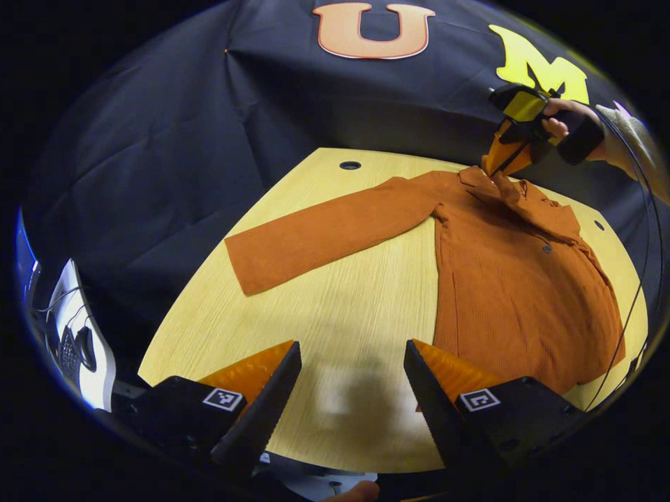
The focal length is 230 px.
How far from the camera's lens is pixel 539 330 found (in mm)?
181

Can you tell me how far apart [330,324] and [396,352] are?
7.9 cm

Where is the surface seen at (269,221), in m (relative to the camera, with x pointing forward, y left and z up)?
(0.367, 0.112, 0.057)

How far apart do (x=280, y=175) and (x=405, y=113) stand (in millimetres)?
467

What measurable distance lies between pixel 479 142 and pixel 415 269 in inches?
19.07

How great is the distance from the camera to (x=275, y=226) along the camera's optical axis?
1.146 feet

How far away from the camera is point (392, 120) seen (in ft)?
1.602

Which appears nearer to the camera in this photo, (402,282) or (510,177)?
(402,282)

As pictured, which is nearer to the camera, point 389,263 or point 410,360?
point 410,360

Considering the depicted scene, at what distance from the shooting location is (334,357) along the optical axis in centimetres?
20.4

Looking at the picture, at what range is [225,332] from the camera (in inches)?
8.75

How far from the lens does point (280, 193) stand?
1.429ft

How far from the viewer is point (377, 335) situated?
22.0 cm

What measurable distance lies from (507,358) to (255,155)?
820 mm

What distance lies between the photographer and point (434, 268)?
0.930 ft

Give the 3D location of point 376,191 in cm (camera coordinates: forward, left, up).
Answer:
(41.5, -7.9, 13.3)

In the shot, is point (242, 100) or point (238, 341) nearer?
point (238, 341)
